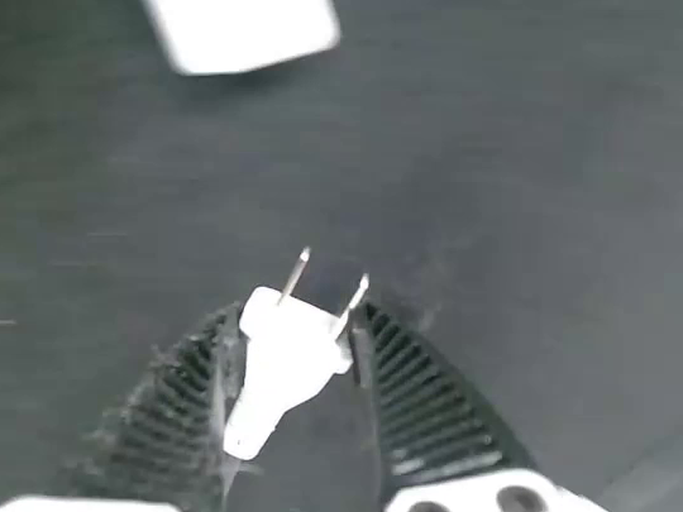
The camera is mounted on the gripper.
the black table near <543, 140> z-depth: 0.210 m
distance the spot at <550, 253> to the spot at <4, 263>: 0.190 m
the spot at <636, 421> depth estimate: 0.292 m
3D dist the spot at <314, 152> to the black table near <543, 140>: 0.089 m
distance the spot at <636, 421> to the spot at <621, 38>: 0.187 m
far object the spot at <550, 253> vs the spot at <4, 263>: the spot at <550, 253>
